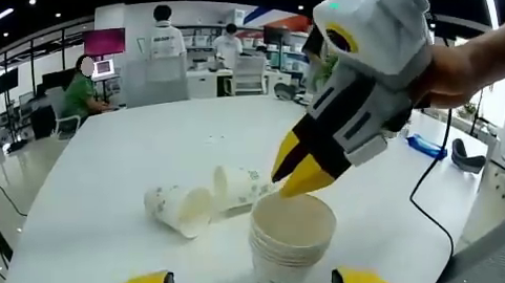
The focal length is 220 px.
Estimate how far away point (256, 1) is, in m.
4.489
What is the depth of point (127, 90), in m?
1.370
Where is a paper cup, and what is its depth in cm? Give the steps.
Location: (181, 208)
Endpoints: (175, 230), (179, 187)
Apparent size = sqrt((179 - 175)**2 + (230 - 187)**2) = 43 px
Physical size ~ 5.7 cm
Depth = focal length * physical size / apparent size = 220 * 5.7 / 43 = 29.2 cm
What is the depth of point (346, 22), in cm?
10.3
